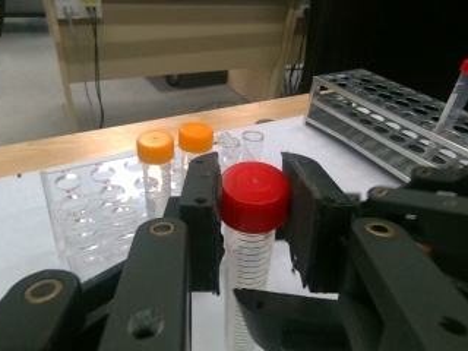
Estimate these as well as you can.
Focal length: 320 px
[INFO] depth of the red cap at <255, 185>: 4 in
